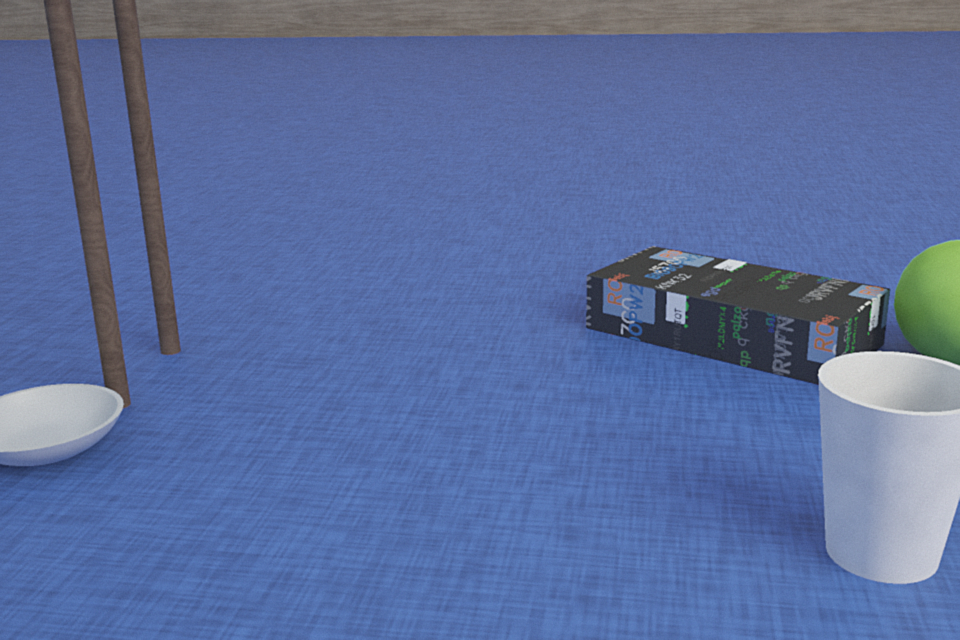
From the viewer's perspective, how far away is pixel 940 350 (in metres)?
0.641

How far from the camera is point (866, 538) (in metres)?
0.439

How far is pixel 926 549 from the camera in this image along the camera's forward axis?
0.436 meters

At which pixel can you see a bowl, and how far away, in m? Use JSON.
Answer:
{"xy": [54, 422], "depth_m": 0.604}

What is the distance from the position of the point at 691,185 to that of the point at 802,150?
0.838 feet

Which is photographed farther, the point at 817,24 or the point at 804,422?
the point at 817,24

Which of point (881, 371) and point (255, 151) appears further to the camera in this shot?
point (255, 151)

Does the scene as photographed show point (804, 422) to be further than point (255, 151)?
No

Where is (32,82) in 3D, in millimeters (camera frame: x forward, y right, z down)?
(2231, -955, -507)

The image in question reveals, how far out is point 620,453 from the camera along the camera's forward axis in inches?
22.07

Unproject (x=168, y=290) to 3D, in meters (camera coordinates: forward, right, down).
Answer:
(0.699, -0.208, -0.020)

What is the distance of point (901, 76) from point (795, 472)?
5.502ft

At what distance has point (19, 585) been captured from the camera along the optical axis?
45.7 centimetres

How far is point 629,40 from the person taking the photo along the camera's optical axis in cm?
282.0

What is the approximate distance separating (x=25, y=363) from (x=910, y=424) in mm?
559

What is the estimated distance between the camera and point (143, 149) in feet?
2.180

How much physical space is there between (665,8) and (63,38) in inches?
103.43

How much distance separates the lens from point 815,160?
1.272m
